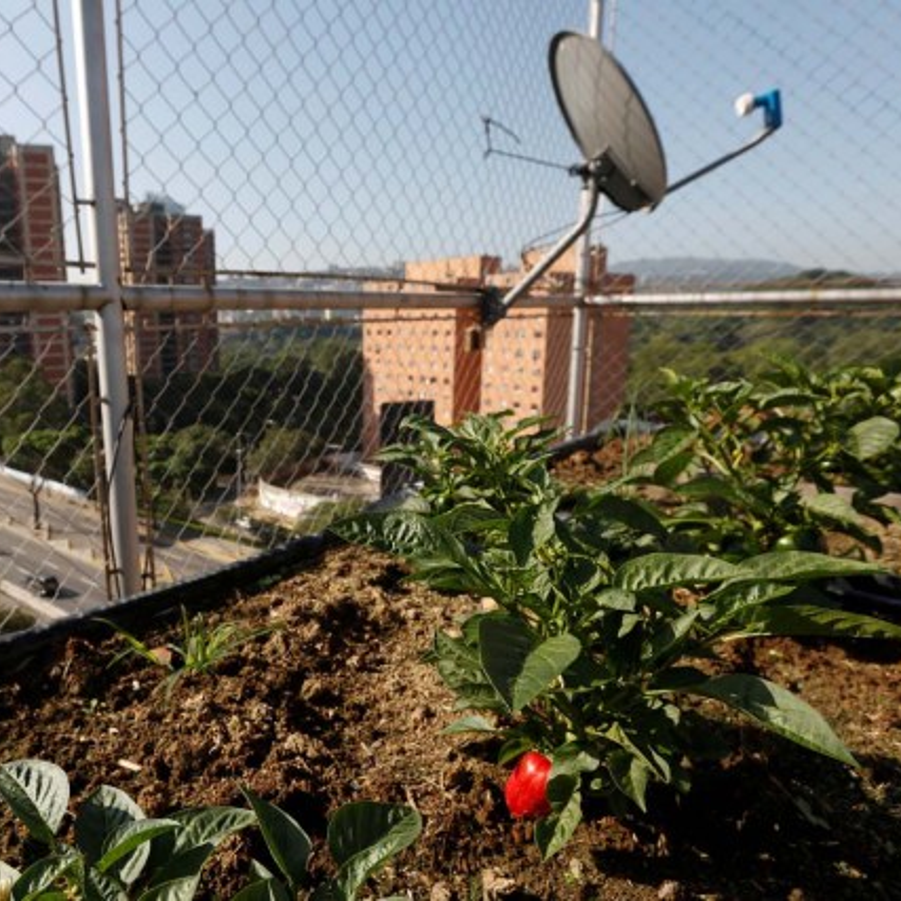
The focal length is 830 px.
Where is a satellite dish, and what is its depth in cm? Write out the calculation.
Location: (615, 144)
Endpoints: (484, 321), (767, 91)
Span in the image = sqrt((767 - 484)^2 + (321 - 91)^2) = 365 px
Real span: about 89.2 cm
Distance = focal length * real span / span in the image = 830 * 89.2 / 365 = 202.8 cm
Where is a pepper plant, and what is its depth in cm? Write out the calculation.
Location: (596, 623)
Endpoints: (368, 513), (853, 762)
Span in the image = sqrt((853 - 368)^2 + (762 - 513)^2) = 545 px
Real span: about 52.3 cm
Distance = focal length * real span / span in the image = 830 * 52.3 / 545 = 79.6 cm
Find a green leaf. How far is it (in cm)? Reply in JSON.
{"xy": [821, 623], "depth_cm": 73.3}
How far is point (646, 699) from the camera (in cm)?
79.2
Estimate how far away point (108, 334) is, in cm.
122.7
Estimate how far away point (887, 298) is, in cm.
197.1
